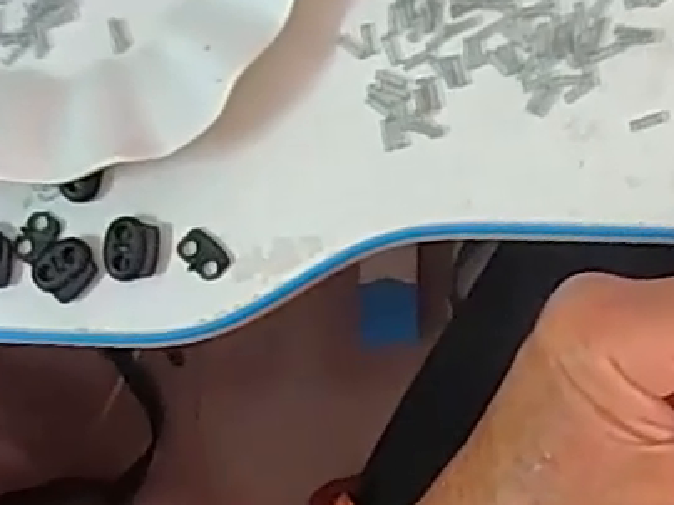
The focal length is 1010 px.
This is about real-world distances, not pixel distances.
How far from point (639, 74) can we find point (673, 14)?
23 millimetres

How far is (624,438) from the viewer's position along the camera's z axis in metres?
0.245

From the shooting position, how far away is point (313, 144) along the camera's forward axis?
354mm

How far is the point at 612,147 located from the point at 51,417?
0.849 m

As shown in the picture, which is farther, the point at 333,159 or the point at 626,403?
the point at 333,159

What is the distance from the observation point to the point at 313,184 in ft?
1.156

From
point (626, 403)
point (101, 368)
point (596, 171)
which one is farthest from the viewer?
point (101, 368)

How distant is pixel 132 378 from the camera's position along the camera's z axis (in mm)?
1046

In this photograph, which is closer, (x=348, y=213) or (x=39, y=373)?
(x=348, y=213)

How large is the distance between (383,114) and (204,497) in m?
0.749

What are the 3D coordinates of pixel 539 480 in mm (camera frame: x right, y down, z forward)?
(51, 57, 250)

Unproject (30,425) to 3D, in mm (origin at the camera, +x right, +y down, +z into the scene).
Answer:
(-330, 187, 1073)

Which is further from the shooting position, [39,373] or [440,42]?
[39,373]

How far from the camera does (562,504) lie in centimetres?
24.9

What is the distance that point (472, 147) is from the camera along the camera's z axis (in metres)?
0.347

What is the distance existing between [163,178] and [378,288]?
2.155 ft

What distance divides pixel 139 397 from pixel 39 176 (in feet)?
2.385

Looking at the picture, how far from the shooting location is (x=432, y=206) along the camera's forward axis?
1.136ft

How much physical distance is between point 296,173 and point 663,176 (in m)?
0.123

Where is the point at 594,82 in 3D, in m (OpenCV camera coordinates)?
(0.086, -0.056, 0.344)

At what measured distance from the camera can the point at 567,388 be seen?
24.7 centimetres

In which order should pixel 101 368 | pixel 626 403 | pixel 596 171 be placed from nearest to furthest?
pixel 626 403, pixel 596 171, pixel 101 368

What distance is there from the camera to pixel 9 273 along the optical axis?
1.174 ft
